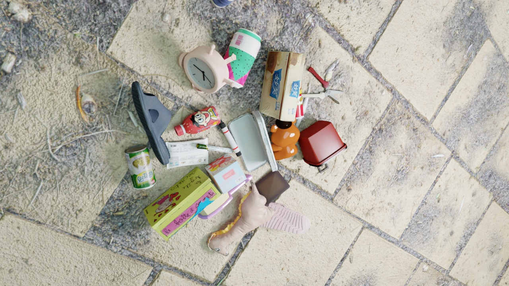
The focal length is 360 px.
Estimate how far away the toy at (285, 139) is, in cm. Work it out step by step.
Opposite edges: (277, 119), (277, 160)
Physical size across the line of sight ≈ 14.1 cm
Size in the image = 160 − 119 = 41 px
Depth = focal length × physical size / size in the image = 360 × 14.1 / 41 = 123.8 cm
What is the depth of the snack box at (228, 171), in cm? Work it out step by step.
Opposite edges: (217, 158), (235, 187)
Physical size across the line of sight ≈ 10.9 cm
Size in the image = √((235 − 217)² + (187 − 158)²) = 34 px
Depth = focal length × physical size / size in the image = 360 × 10.9 / 34 = 115.4 cm
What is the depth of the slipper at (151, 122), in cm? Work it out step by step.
Opposite edges: (136, 81), (168, 162)
Physical size across the line of sight ≈ 25.5 cm
Size in the image = √((168 − 136)² + (162 − 81)²) = 87 px
Depth = focal length × physical size / size in the image = 360 × 25.5 / 87 = 105.5 cm
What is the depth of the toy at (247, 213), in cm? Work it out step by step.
Opposite edges: (263, 195), (219, 253)
Physical size across the line of sight ≈ 25.0 cm
Size in the image = √((263 − 219)² + (253 − 195)²) = 73 px
Depth = focal length × physical size / size in the image = 360 × 25.0 / 73 = 123.3 cm
